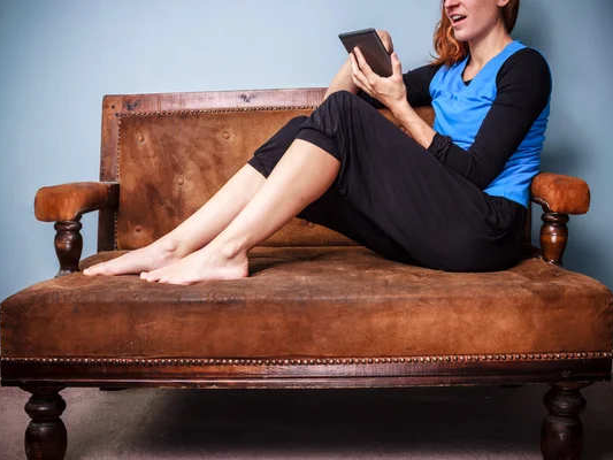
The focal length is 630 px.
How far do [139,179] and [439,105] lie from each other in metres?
1.07

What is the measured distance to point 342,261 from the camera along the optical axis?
1.86 meters

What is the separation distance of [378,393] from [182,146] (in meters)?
1.11

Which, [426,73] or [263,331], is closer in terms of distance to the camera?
[263,331]

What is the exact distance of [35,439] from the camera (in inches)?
59.2

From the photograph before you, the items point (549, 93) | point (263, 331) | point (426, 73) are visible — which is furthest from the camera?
point (426, 73)

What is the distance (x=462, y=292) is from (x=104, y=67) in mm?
1669

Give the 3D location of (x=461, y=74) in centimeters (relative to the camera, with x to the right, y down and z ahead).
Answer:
(49, -50, 200)

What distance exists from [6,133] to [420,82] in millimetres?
1582

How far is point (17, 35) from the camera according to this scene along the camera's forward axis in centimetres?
242

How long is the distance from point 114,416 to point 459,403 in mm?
1127

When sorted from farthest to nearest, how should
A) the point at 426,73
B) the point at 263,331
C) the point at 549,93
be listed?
1. the point at 426,73
2. the point at 549,93
3. the point at 263,331

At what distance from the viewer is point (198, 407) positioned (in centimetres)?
209

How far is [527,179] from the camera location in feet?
5.87

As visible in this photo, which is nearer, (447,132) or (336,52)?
(447,132)

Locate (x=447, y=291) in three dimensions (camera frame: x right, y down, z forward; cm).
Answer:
(33, 14, 147)

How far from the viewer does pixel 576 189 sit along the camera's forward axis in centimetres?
165

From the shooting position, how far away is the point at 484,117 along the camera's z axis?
1.75 m

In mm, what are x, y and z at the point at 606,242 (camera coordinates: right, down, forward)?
(1184, 48, 2472)

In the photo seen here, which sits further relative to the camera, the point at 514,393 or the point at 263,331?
the point at 514,393

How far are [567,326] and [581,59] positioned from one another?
1.34 meters

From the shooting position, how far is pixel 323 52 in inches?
94.1

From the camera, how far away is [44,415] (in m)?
1.51
